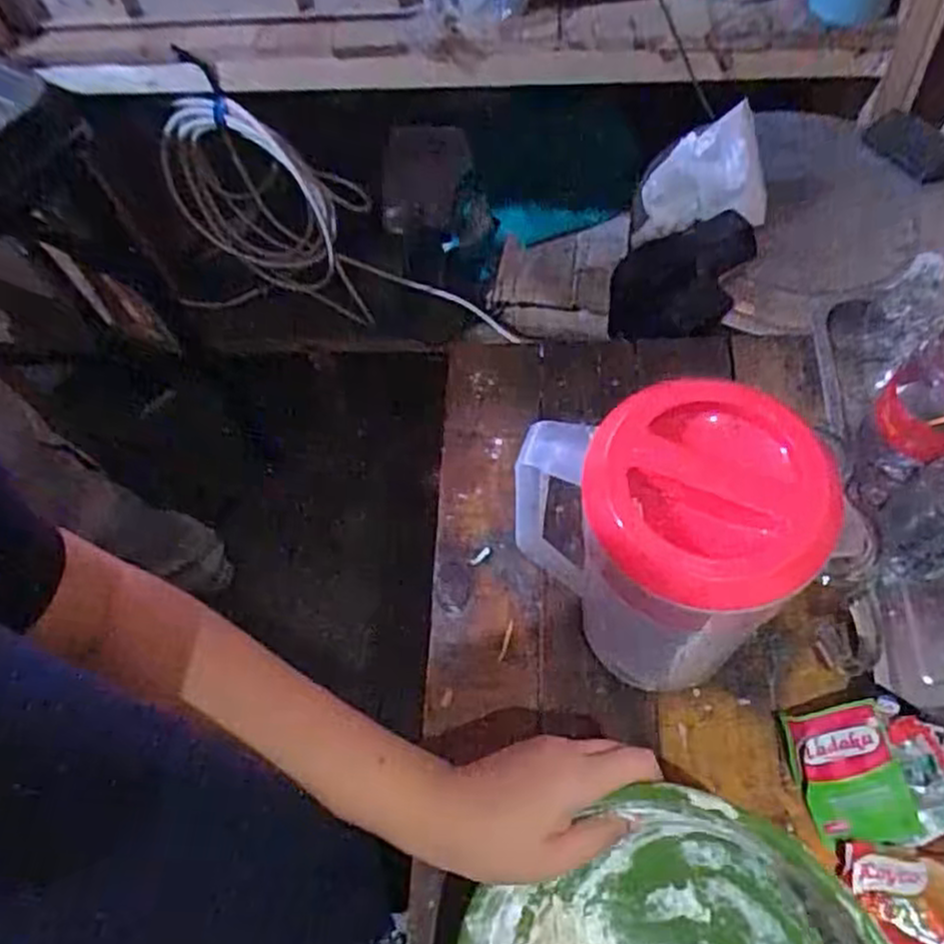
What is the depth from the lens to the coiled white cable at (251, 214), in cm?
124.4
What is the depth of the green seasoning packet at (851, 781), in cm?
51.0
